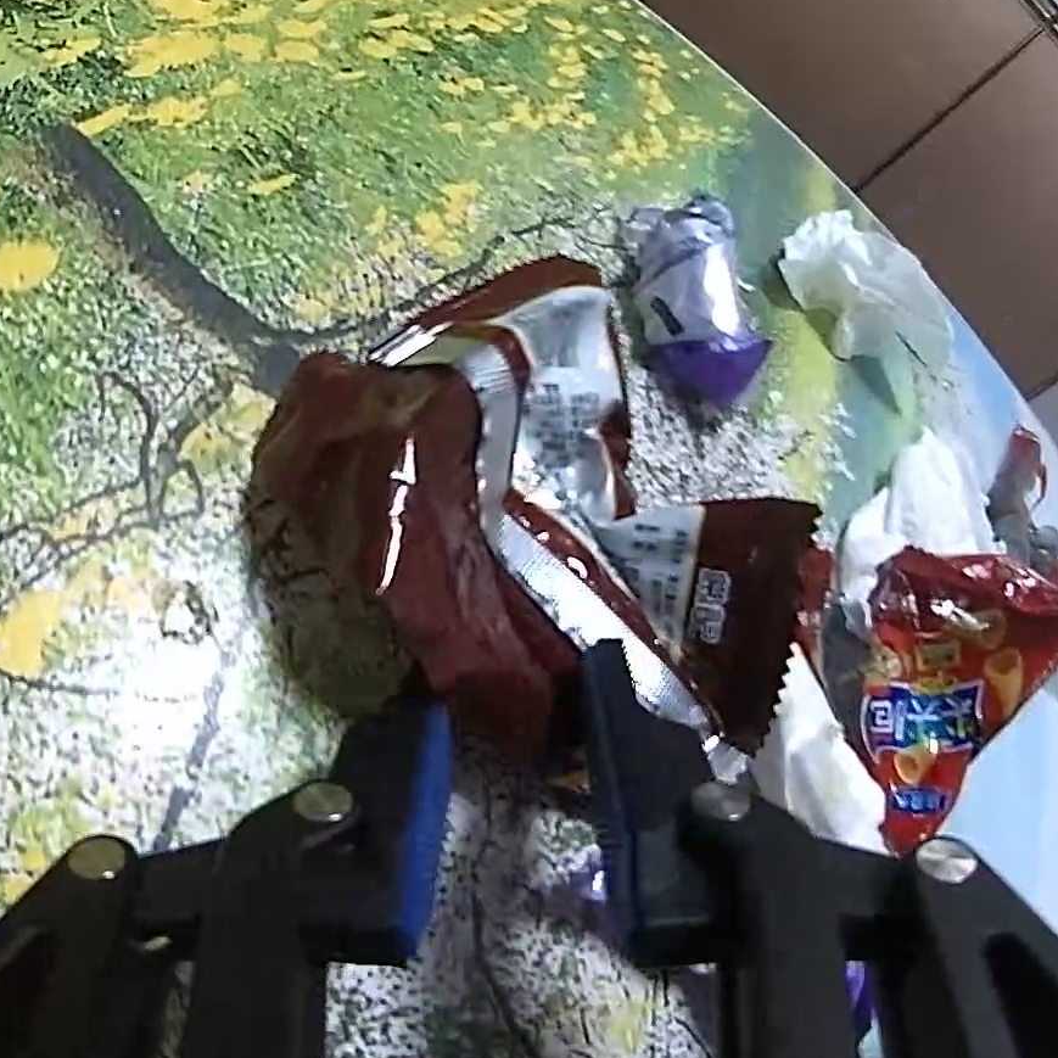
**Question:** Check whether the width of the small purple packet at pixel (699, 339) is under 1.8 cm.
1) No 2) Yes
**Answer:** 1)

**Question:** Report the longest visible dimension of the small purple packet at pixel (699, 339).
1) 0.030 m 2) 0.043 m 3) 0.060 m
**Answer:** 3)

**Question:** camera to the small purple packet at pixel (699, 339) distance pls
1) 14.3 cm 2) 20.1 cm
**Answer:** 2)

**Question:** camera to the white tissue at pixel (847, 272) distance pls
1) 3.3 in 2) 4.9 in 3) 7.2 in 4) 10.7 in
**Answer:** 4)

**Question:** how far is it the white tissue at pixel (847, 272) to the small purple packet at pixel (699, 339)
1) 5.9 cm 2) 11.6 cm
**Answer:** 2)

